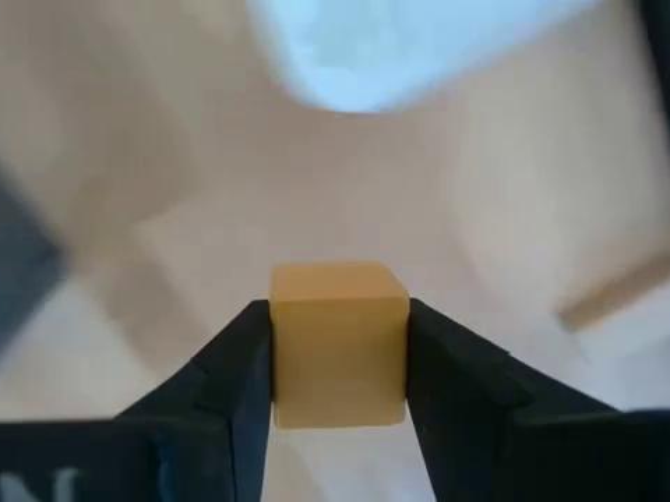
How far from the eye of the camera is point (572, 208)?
229mm

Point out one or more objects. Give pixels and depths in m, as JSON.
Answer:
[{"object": "orange block", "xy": [339, 342], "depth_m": 0.095}]

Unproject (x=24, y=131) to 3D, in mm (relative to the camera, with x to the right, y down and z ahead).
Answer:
(-148, -57, 202)

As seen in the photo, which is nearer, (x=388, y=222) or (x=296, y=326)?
(x=296, y=326)

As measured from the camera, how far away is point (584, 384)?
267 mm

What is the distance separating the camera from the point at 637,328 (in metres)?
0.249

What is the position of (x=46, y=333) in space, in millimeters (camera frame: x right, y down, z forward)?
(-165, 48, 244)

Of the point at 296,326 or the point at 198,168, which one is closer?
the point at 296,326

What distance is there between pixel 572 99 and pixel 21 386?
1.094 ft

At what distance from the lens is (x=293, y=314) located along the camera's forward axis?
9.3cm

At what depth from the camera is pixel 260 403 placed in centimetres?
8.1

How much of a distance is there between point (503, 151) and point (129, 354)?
0.737ft

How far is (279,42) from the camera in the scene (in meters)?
0.195

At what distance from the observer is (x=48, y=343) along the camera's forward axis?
0.808 feet

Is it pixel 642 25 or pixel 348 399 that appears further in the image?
pixel 642 25

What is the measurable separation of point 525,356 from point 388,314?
0.635ft

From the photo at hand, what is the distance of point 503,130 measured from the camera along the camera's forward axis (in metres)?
0.213

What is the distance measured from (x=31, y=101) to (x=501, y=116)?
216 millimetres
